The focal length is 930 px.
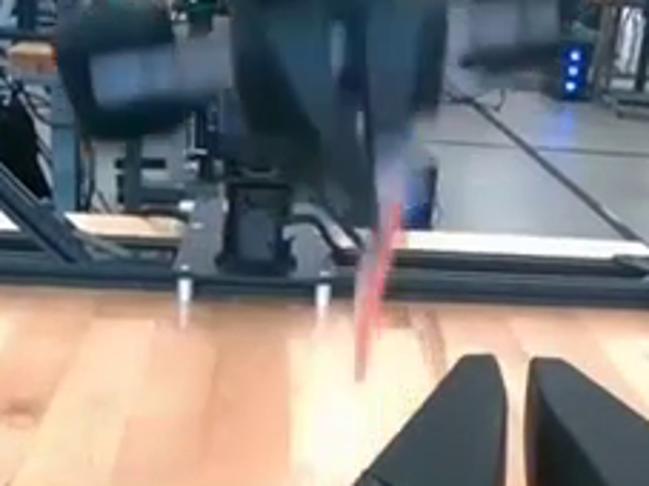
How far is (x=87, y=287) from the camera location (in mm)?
752

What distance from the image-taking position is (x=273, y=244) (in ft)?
2.513

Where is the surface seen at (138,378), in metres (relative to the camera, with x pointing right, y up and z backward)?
(-0.117, -0.088, -0.609)

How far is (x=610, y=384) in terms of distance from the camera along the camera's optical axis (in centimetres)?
64.3

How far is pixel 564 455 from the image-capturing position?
8.3 cm

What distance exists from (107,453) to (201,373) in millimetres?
113

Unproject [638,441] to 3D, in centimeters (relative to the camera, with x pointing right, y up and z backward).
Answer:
(2.8, -1.7, -7.8)

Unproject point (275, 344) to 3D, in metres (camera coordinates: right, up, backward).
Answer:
(-0.033, -0.073, -0.670)

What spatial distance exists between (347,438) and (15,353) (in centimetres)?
23.3

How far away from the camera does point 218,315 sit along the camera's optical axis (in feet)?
2.343

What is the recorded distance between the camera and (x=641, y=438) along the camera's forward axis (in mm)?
78

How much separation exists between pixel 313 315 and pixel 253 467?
0.222 meters

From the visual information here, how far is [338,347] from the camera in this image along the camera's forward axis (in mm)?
672

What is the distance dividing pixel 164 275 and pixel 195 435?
23.7 cm

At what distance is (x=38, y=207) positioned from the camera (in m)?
0.771

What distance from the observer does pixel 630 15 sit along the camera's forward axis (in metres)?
5.037

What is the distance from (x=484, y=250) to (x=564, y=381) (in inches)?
31.30
